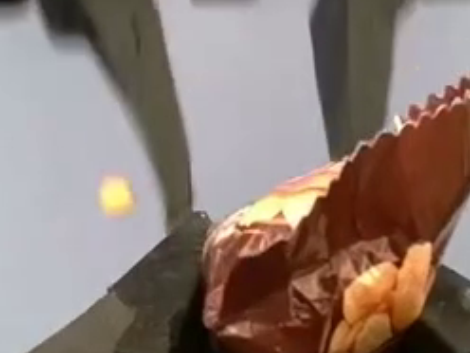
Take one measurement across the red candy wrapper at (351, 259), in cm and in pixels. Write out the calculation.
Real span: about 2.2 cm
Edge pixels: (302, 177), (397, 336)
Apparent span = sqrt((397 - 302)^2 + (336 - 177)^2) = 185 px
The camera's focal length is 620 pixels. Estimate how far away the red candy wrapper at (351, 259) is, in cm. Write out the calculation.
Distance = focal length * real span / apparent span = 620 * 2.2 / 185 = 7.4 cm
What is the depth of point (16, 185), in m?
0.364
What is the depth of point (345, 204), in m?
0.072
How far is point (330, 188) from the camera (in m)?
0.072
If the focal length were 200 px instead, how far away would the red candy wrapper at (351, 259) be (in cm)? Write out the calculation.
Distance = focal length * real span / apparent span = 200 * 2.2 / 185 = 2.4 cm
